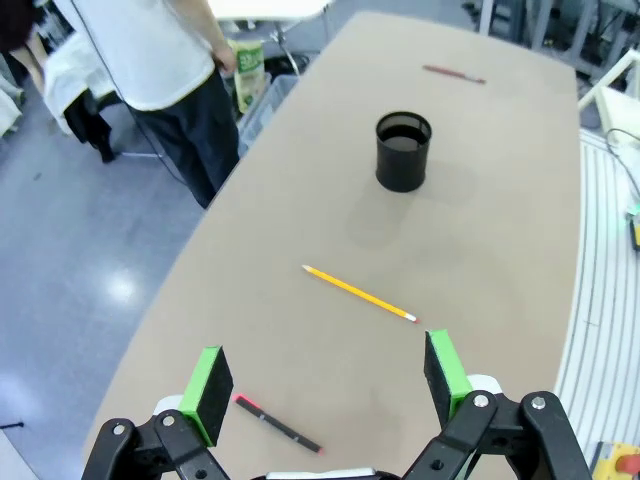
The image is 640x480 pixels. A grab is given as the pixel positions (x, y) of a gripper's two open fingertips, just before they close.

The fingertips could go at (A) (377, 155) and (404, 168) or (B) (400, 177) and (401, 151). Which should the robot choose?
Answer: B

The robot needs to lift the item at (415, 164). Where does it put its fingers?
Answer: [[372, 156], [429, 163]]

